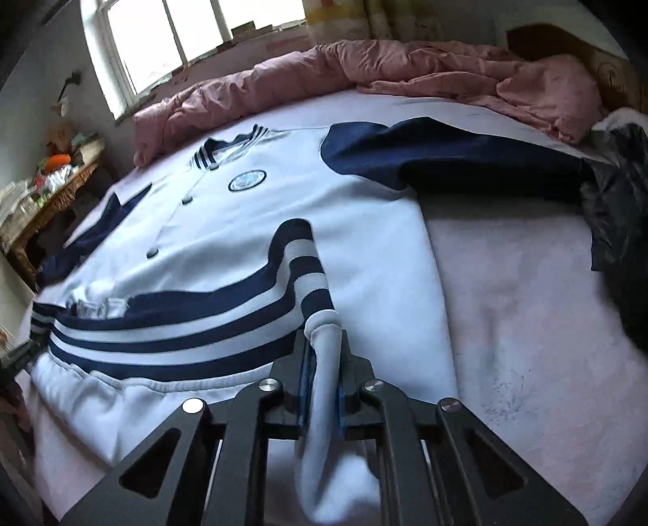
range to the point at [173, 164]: 58.2 centimetres
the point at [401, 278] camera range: 14.6 centimetres
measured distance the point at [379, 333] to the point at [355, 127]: 35.9 centimetres
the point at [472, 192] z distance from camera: 19.1 centimetres
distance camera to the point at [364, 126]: 35.1 centimetres
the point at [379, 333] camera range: 12.7 centimetres
